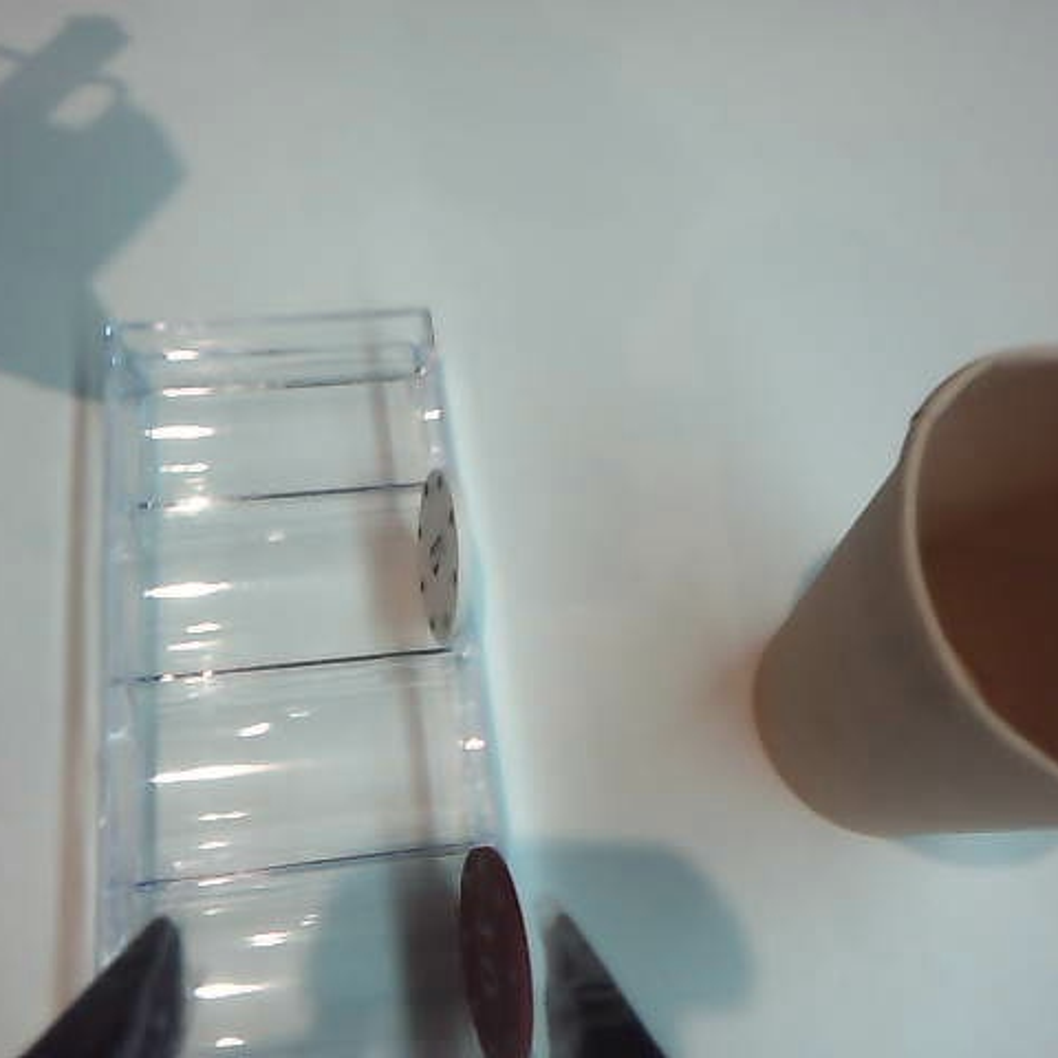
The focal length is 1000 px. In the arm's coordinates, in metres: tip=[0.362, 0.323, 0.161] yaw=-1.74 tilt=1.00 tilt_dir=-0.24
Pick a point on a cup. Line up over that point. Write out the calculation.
Cup: at (957, 673)
Going straight down, the gripper lands at: (347, 962)
Gap right in the image ~ 0.077 m
Gap up in the image ~ 0.035 m
Image right, in the arm's axes = (cos(yaw), sin(yaw)) = (cos(-1.74), sin(-1.74)) = (-0.168, -0.986)
Image up, in the arm's axes = (-sin(yaw), cos(yaw)) = (0.986, -0.168)
Move = gap right * image right + gap up * image up = 0.077 * (-0.168, -0.986) + 0.035 * (0.986, -0.168) = (0.022, -0.082) m
Target = tip + move = (0.362, 0.323) + (0.022, -0.082) = (0.384, 0.241) m
Length of the move = sqrt(0.022**2 + (-0.082)**2) = 0.085 m
Lined up already (within 0.02 m)? 0.085 >= 0.02, so no
